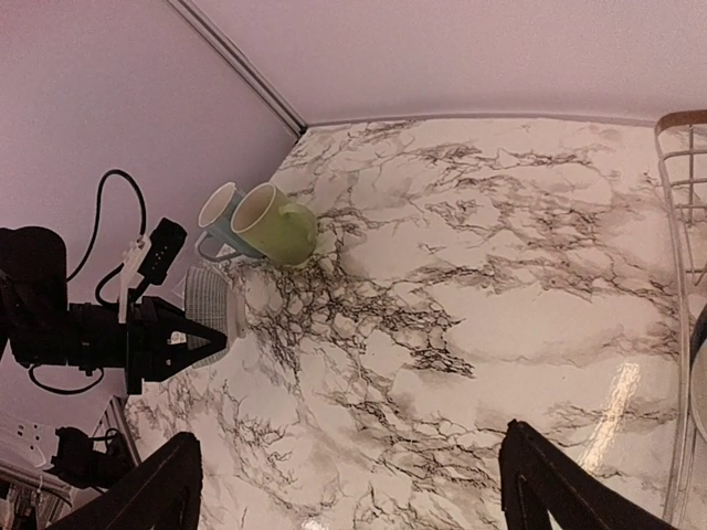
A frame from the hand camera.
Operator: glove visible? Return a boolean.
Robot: false
